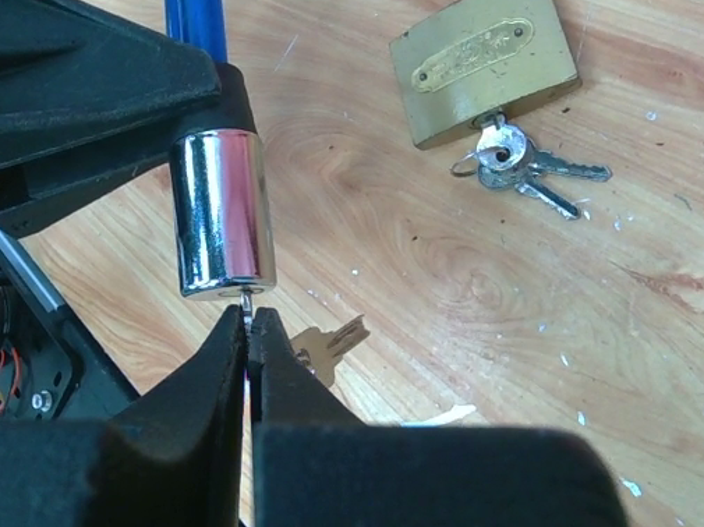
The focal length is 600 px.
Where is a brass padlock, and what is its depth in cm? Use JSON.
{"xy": [483, 62], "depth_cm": 23.2}
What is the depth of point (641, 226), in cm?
20.9
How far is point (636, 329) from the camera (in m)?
0.21
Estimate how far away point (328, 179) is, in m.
0.29
